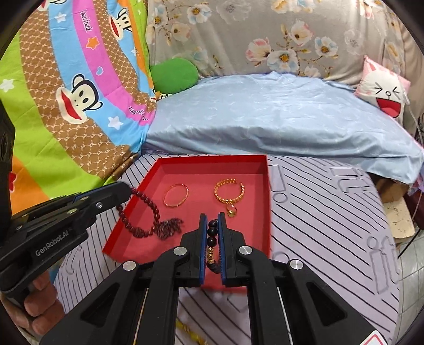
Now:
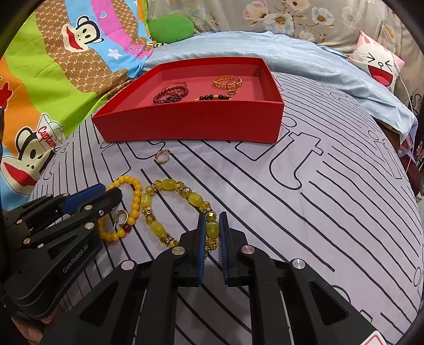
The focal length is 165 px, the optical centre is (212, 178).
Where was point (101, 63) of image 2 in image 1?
[102, 136]
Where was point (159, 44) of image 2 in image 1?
[163, 95]
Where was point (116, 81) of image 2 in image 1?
[119, 160]
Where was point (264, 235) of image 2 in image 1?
out of view
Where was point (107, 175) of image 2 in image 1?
hidden
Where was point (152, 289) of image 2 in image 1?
on the gripper
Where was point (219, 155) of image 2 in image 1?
[214, 304]
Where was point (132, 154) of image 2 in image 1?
hidden
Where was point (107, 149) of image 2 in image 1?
hidden
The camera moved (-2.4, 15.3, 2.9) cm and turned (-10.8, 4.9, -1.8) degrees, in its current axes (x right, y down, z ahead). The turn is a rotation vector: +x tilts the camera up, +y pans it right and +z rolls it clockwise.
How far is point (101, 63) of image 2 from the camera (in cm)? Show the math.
Match in image 1: (102, 136)
Lens distortion: too large to triangulate
Depth ≈ 34.8 cm
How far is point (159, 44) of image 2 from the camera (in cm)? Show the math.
Match in image 1: (163, 95)
Lens distortion: too large to triangulate
Depth ≈ 73.0 cm
